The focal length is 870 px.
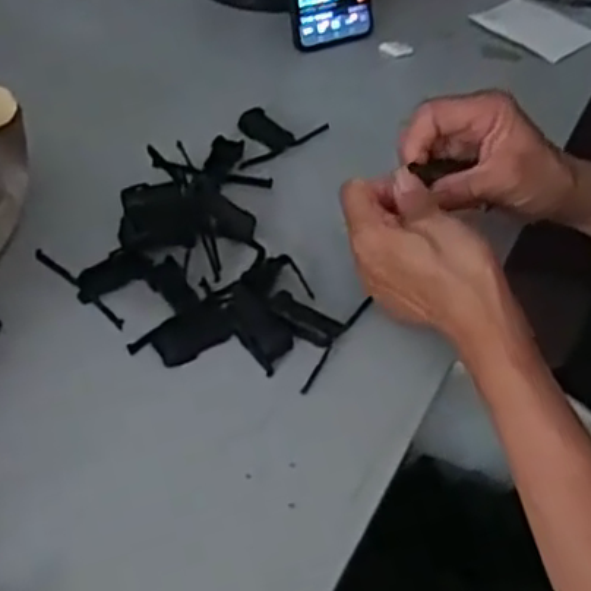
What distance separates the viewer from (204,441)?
0.455 meters

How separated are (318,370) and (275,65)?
448mm

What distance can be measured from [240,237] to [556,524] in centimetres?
25.6

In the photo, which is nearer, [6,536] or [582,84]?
[6,536]

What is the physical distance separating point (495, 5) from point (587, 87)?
0.134m

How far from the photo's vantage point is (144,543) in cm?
40.9

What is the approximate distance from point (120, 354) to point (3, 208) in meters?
0.139

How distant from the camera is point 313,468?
447 millimetres

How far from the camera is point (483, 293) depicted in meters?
0.444

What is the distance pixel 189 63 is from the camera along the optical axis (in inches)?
33.98

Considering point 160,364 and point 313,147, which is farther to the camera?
point 313,147

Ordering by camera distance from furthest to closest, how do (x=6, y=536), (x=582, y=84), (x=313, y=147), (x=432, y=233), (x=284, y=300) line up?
(x=582, y=84), (x=313, y=147), (x=284, y=300), (x=432, y=233), (x=6, y=536)

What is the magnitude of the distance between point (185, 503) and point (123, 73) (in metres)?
0.562

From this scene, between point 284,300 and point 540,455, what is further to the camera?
point 284,300

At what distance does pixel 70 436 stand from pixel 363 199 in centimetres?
20.5

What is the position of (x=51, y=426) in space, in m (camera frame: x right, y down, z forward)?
(-0.127, 0.068, 0.453)

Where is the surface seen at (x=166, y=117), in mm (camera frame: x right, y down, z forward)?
(-132, -181, 878)

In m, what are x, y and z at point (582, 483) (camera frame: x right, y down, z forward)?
(0.139, 0.091, 0.424)

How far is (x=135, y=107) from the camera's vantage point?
2.873ft

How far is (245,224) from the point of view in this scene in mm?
559

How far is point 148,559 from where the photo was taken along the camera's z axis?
402 mm

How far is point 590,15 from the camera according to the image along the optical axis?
0.834 m

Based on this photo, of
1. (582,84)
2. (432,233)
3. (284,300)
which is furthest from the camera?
(582,84)
